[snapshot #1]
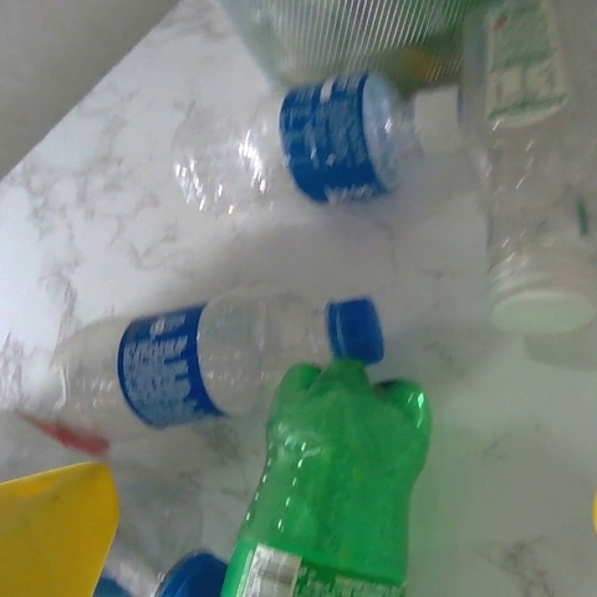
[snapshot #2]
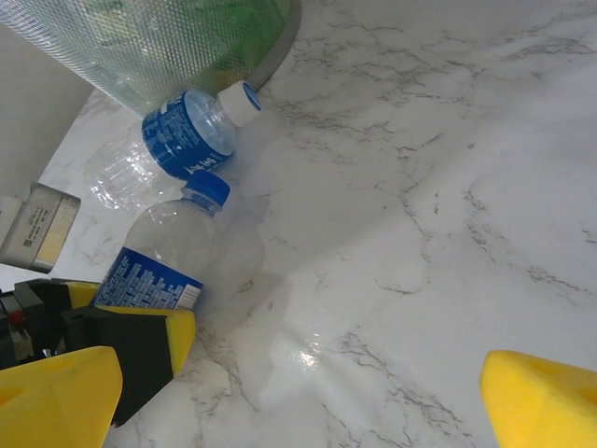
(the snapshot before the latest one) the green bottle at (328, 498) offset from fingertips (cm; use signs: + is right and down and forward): (-0.9, 5.1, 4.6)
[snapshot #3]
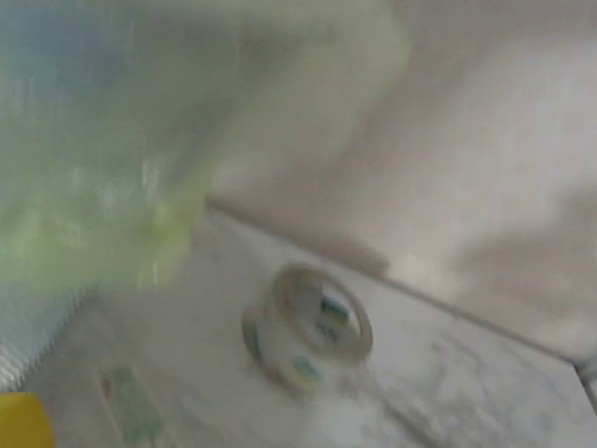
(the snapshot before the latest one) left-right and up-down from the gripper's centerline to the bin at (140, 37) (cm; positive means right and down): (-12.3, -8.7)
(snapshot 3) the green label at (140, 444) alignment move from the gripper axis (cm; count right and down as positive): (-10.8, 16.7)
